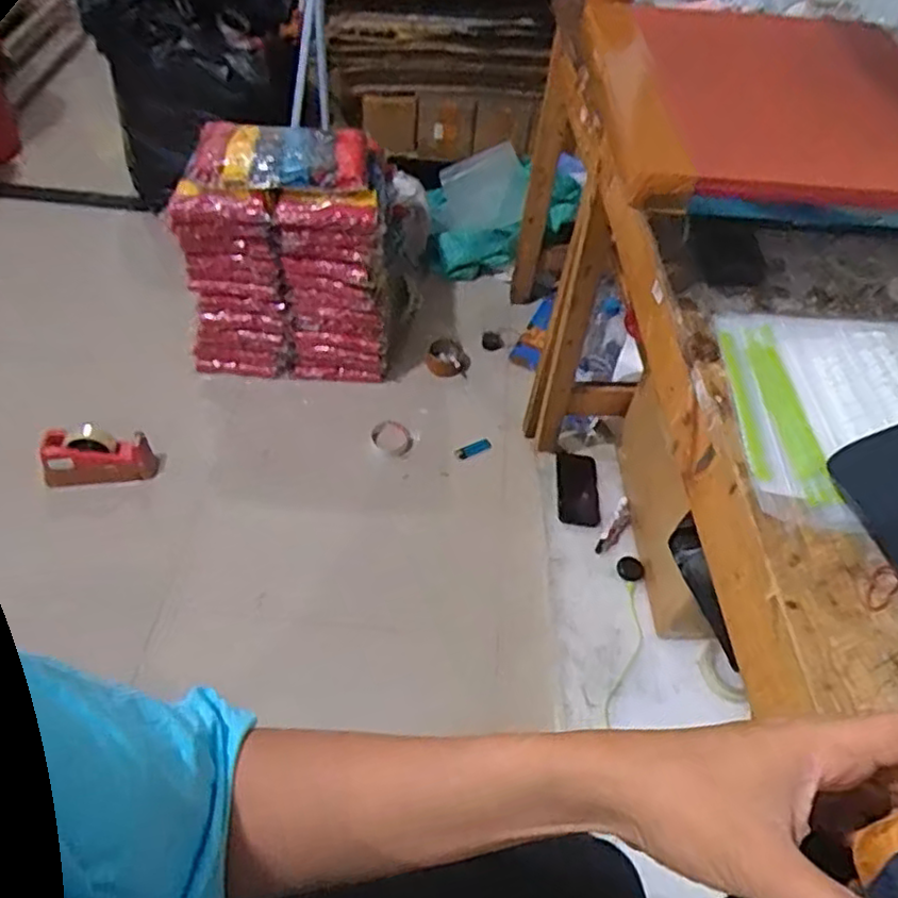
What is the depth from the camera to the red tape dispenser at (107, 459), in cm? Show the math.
Edge pixels: (39, 459), (153, 450)
Actual size across the line of sight ≈ 21.9 cm
Apparent size = √((153 - 39)² + (459 - 450)²) = 114 px
Focal length ≈ 710 px
Depth = focal length · actual size / apparent size = 710 · 21.9 / 114 = 136.4 cm
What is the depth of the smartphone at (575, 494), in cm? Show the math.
Edge pixels: (575, 453), (578, 527)
Actual size across the line of sight ≈ 14.9 cm
Apparent size = √((578 - 575)² + (527 - 453)²) = 74 px
Depth = focal length · actual size / apparent size = 710 · 14.9 / 74 = 143.0 cm
